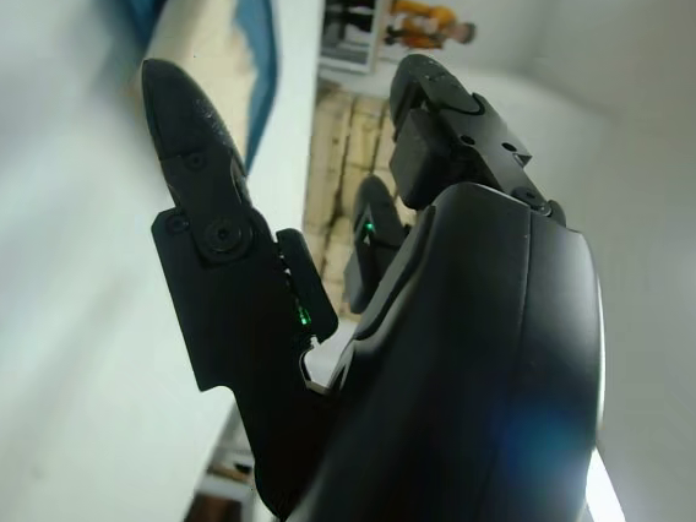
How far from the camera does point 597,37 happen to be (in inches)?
139.38

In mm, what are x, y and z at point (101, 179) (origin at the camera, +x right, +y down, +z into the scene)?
(-114, -38, 167)

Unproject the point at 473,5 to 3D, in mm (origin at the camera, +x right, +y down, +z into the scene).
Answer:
(1223, -2490, 3641)

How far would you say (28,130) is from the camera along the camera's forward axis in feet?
0.416

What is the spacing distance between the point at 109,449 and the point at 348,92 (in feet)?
12.629

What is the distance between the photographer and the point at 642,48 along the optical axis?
3097mm

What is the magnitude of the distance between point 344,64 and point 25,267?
3.946 m

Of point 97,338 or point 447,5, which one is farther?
point 447,5

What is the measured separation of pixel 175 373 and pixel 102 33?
0.233m

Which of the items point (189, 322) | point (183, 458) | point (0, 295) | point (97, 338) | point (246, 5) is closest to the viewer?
point (189, 322)

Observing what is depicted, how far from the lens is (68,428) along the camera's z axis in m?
0.177

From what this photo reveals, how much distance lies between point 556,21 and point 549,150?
5.374 ft

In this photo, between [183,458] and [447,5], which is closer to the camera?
[183,458]

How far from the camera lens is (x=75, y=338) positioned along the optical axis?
17.1cm

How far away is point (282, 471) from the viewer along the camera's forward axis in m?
0.068

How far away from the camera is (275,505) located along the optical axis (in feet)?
0.219

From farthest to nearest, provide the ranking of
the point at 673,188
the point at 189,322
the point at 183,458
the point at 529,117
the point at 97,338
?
the point at 529,117
the point at 673,188
the point at 183,458
the point at 97,338
the point at 189,322

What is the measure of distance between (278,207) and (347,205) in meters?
3.193

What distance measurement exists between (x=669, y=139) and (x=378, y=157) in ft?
7.477

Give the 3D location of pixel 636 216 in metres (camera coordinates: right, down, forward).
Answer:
(2.326, -0.360, 3.022)

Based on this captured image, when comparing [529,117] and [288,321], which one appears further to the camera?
[529,117]

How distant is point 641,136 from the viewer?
3.043m

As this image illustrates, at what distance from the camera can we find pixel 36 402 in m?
0.154
